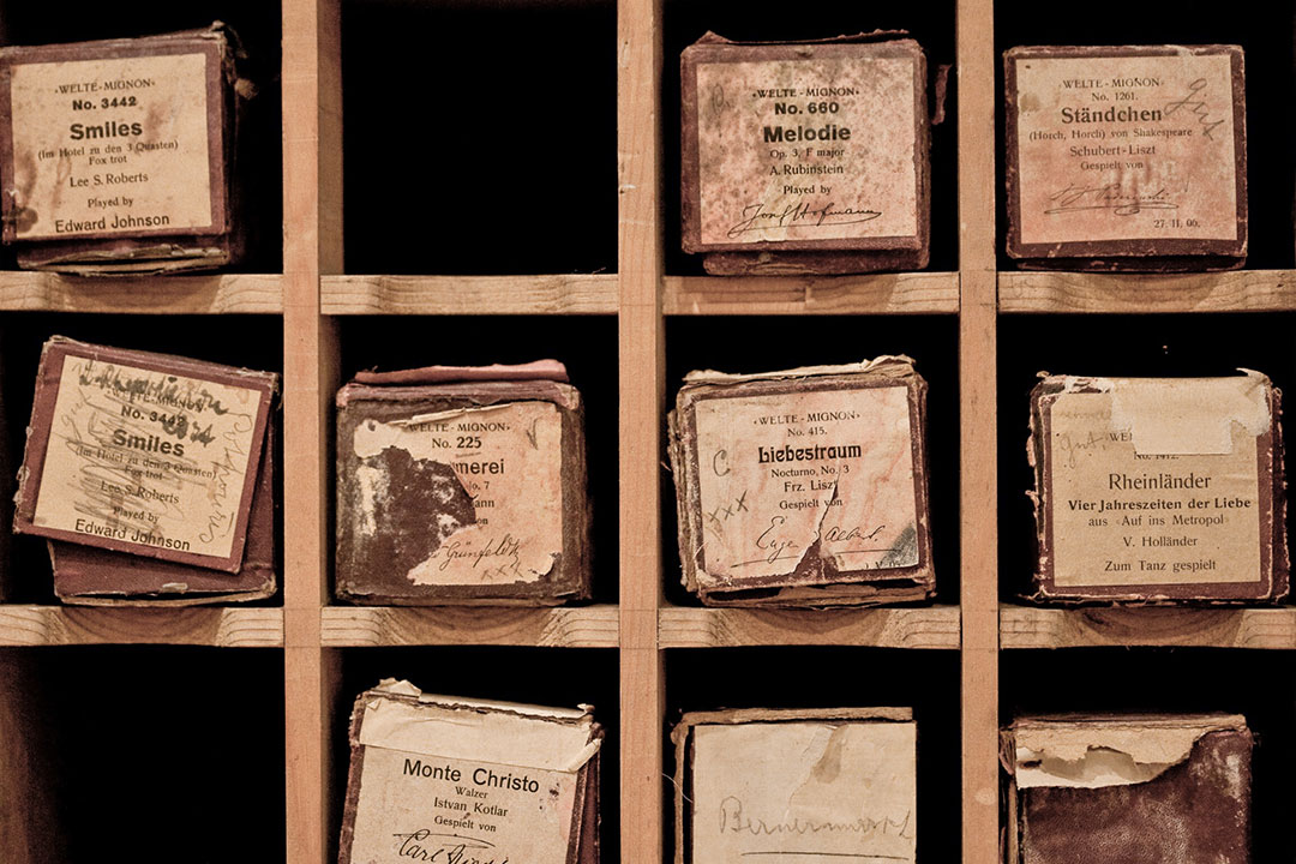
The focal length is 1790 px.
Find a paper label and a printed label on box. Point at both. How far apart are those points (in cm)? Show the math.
Paper label: at (805, 481), depth: about 61.8 cm
Printed label on box: at (807, 148), depth: about 62.2 cm
Difference across the image: about 11.5 cm
Depth difference = 62.2 - 61.8 = 0.4 cm
Total distance = sqrt(difference across the image^2 + depth difference^2) = sqrt(11.5^2 + 0.4^2) = 11.5 cm
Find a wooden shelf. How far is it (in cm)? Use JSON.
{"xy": [810, 627], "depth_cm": 62.6}
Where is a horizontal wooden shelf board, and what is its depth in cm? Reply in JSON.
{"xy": [468, 625], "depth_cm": 63.1}
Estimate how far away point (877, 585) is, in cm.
62.1
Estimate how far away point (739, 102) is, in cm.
62.3
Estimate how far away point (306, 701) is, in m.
0.631
